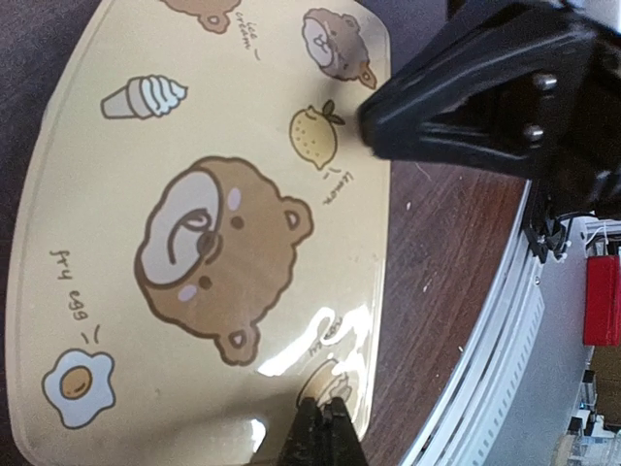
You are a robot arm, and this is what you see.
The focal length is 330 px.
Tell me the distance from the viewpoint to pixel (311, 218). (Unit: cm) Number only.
10.2

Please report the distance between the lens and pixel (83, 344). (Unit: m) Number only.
0.062

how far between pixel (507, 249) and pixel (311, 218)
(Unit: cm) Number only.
25.8

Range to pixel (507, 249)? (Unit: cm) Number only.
28.1

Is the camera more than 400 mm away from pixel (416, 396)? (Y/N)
N

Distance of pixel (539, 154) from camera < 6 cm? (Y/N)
N

